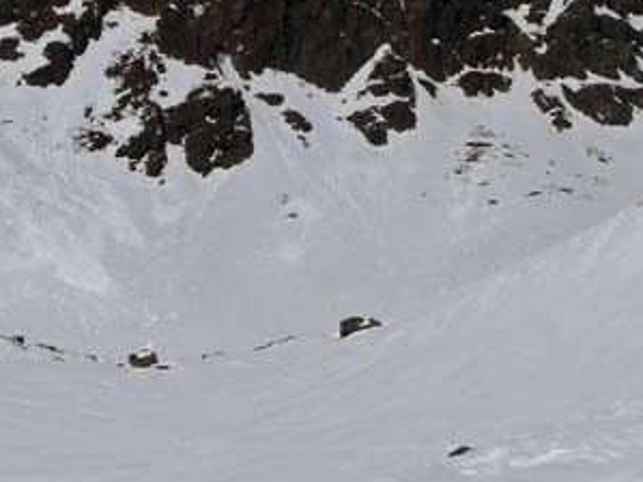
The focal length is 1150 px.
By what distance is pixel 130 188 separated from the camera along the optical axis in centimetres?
7873

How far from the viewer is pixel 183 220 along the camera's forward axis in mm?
76199

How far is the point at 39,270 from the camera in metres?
66.6

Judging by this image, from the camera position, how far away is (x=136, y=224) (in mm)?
74751

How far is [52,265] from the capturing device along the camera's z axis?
6752 cm
